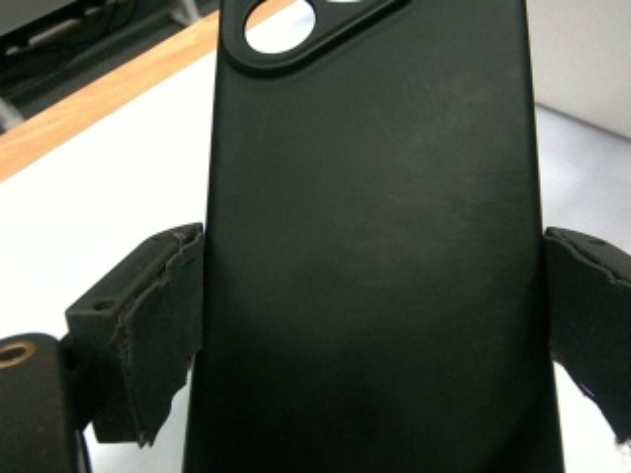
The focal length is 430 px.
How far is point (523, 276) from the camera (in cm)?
8.2
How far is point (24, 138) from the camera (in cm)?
35.8
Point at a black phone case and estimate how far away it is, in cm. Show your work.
Position in the image: (373, 365)
Edge pixels: (208, 236), (541, 236)
Span in the image = 541 - 208 = 333 px
Physical span ~ 6.6 cm
Depth = focal length * physical span / span in the image = 430 * 6.6 / 333 = 8.5 cm
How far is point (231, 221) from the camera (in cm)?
8.7
